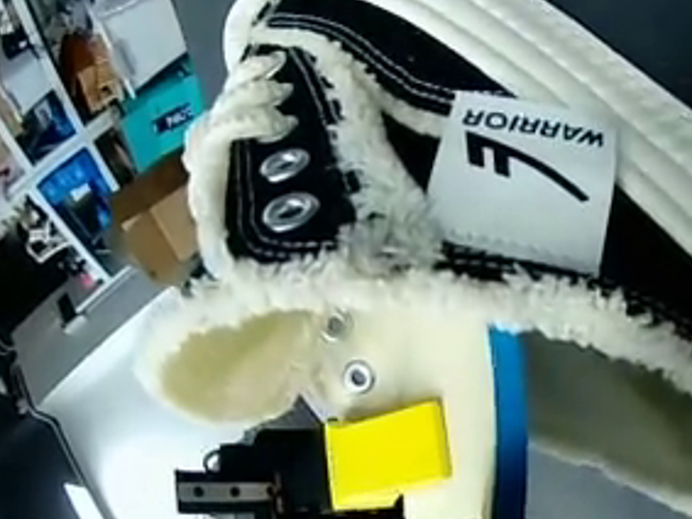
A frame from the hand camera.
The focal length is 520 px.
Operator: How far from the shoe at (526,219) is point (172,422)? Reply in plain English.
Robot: Looks like 360.7 cm.
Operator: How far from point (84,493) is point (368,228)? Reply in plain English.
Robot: Looks like 350.3 cm.
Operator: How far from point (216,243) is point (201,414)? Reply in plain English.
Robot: Looks like 5.9 cm.
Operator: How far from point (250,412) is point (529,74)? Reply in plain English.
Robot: Looks like 11.8 cm.
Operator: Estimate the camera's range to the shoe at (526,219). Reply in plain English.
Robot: Looks like 9.2 cm.
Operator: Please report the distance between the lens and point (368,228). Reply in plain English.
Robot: I'd say 9.7 cm.
